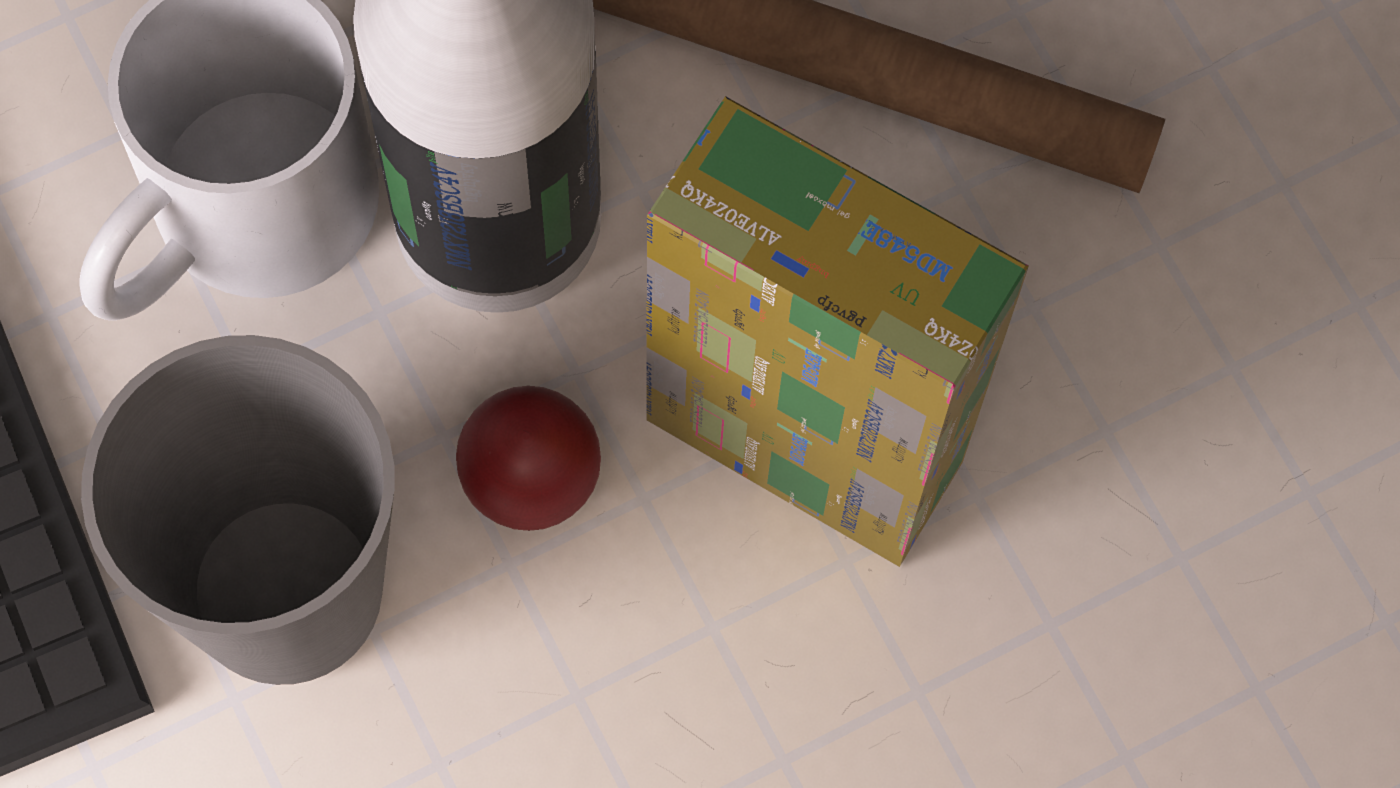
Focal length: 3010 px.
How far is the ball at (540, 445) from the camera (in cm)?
89.9
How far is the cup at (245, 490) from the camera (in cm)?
86.9
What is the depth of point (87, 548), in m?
0.91
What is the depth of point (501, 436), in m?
0.89
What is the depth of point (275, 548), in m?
0.92
